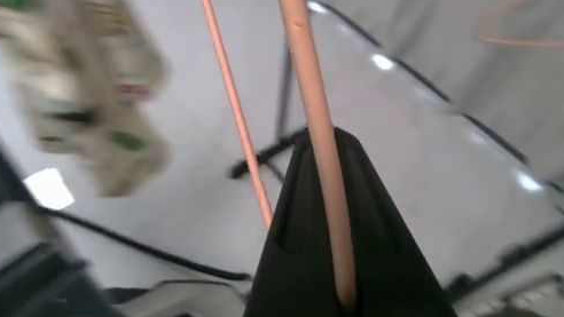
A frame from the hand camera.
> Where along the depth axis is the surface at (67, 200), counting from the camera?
45.5 inches
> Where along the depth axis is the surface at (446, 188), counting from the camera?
52.8 inches
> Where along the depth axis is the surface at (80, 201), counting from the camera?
45.6 inches
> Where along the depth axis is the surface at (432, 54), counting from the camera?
60.2 inches
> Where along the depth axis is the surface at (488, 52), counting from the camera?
50.8 inches
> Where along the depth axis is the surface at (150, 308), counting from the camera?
31.7 inches
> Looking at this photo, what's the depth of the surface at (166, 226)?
45.4 inches
